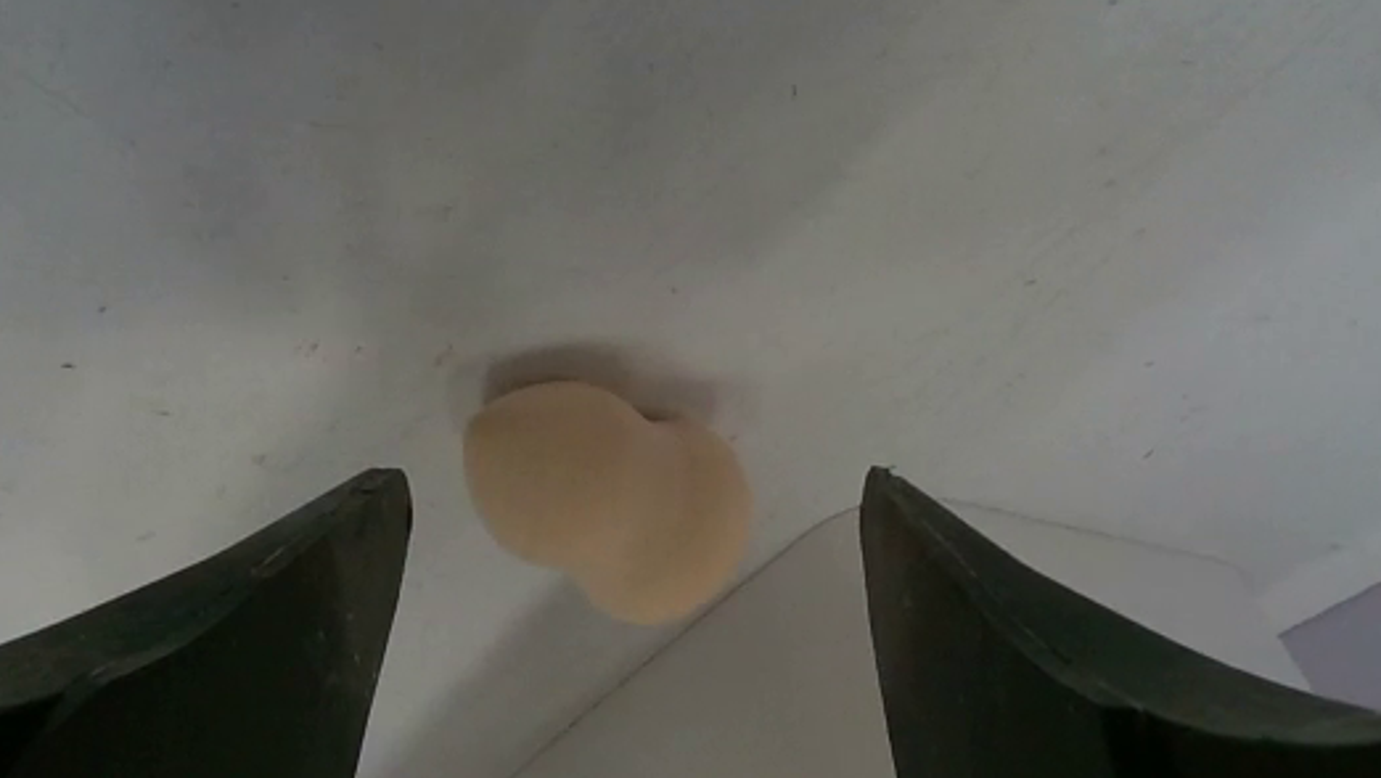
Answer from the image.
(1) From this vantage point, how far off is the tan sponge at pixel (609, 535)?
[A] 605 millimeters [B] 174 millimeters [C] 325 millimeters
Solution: B
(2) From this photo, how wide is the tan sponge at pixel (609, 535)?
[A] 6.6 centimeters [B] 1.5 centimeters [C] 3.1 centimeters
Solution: C
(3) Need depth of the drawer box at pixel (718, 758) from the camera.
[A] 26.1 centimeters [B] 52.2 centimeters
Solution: A
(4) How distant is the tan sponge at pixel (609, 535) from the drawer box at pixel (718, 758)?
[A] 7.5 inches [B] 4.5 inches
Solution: B
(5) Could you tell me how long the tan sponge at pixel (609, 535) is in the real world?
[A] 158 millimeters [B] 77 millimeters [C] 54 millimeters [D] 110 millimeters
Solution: C
